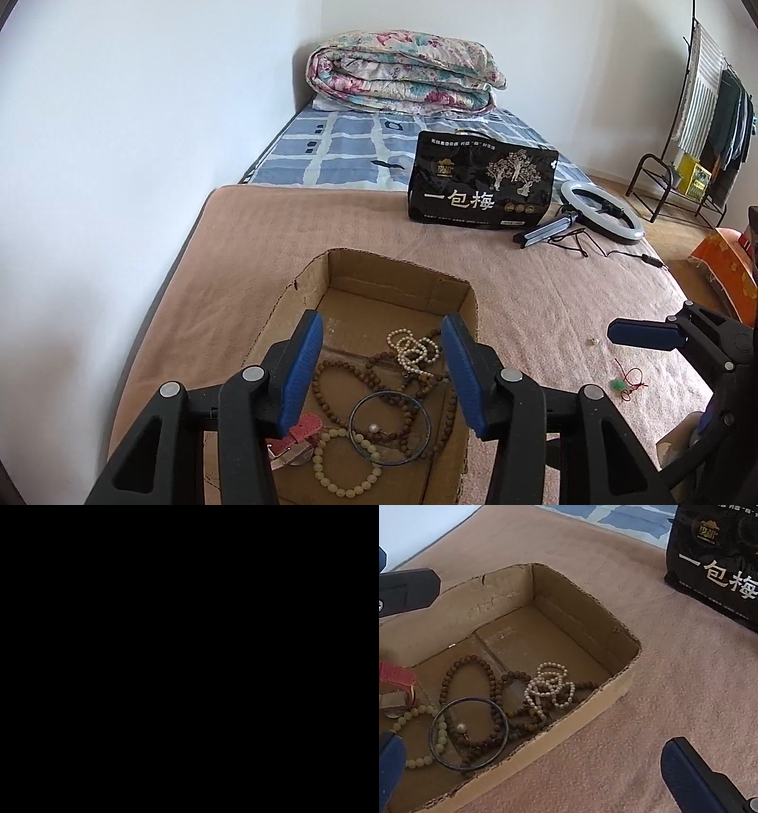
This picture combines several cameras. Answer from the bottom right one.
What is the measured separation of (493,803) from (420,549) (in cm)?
41.6

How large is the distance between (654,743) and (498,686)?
0.499ft

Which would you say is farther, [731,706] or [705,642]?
[705,642]

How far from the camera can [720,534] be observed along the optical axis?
33.4cm

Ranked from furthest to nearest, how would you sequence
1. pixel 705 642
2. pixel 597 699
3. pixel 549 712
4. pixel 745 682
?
pixel 705 642, pixel 745 682, pixel 549 712, pixel 597 699

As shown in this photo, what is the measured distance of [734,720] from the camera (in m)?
0.29

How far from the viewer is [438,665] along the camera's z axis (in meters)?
0.31

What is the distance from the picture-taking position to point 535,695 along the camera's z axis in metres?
0.28

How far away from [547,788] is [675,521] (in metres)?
0.33

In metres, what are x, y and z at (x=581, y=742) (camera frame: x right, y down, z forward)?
(0.013, 0.073, 0.273)

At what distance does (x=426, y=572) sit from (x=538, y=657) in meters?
0.20

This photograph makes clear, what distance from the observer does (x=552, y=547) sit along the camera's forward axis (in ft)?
1.53

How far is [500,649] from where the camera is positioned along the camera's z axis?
0.33 metres

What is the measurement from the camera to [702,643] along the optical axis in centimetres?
35.4

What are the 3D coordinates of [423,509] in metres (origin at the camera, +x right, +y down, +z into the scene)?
(-0.225, -0.237, 0.428)

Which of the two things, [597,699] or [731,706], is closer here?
[597,699]

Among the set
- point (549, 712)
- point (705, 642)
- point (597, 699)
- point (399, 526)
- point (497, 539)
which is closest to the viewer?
point (597, 699)

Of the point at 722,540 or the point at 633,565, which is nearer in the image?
the point at 722,540

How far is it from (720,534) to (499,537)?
33.4cm

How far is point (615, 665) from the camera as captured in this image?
0.30m

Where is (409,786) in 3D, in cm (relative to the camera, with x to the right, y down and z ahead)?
(-12.8, 10.8, 22.5)

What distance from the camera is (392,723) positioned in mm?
260

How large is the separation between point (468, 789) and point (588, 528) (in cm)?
44.3
